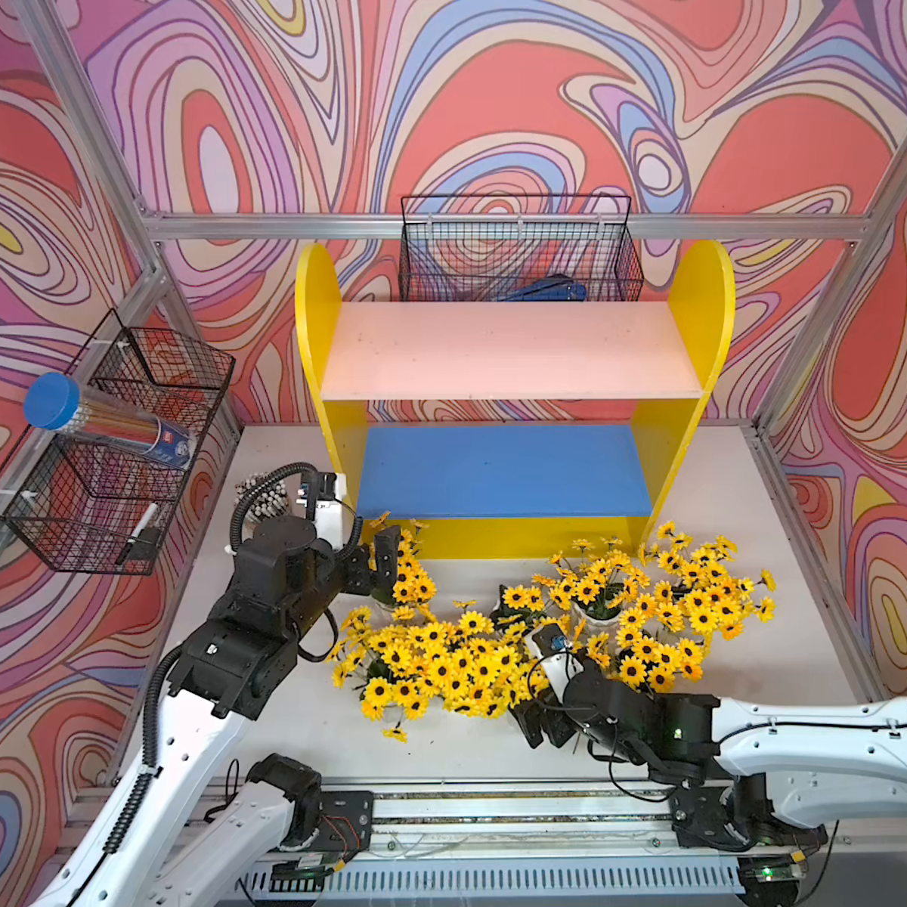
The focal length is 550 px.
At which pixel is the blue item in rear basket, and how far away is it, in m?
(562, 287), 0.878 m
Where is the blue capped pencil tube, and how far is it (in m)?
(53, 401), 0.640 m
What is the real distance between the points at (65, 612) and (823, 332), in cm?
134.3
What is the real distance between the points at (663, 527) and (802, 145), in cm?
61.7
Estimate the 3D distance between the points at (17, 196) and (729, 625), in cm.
108.0
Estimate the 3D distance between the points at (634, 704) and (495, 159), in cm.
79.2
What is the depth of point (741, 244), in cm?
95.7
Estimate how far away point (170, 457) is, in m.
0.778
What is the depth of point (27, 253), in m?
0.684
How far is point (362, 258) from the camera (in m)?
0.973
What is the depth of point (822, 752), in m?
0.491
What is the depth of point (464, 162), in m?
0.862
